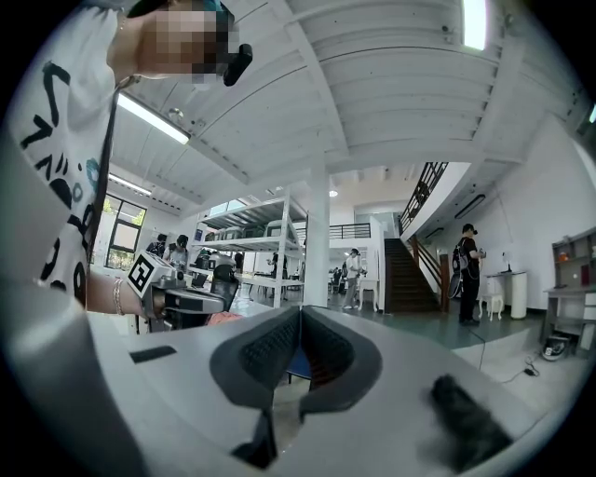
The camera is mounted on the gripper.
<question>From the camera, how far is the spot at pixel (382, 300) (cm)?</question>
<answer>283.0 cm</answer>
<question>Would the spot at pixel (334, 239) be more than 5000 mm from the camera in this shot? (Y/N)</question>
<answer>Y</answer>
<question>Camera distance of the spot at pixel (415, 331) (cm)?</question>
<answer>157.6 cm</answer>
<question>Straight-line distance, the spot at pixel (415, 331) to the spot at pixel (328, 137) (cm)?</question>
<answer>315.9 cm</answer>
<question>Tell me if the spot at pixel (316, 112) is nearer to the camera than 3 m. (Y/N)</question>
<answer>Y</answer>
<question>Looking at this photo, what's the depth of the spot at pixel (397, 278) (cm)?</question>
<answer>371.7 cm</answer>
